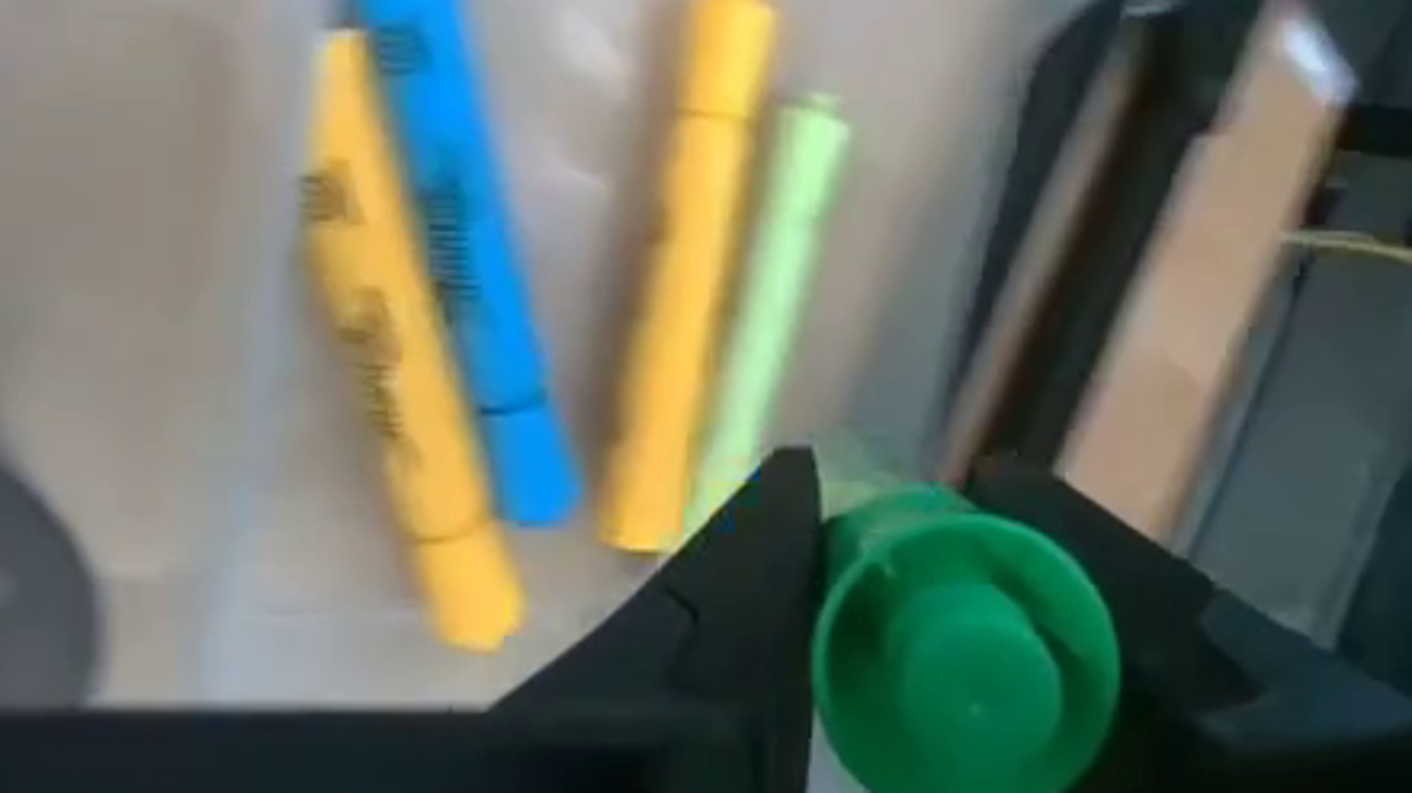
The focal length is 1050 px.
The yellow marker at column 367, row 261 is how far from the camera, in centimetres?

17

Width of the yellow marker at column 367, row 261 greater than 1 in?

No

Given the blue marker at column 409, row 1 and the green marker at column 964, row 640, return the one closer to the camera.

green marker

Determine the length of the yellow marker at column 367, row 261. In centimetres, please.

11

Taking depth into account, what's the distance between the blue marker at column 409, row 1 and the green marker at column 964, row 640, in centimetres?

15

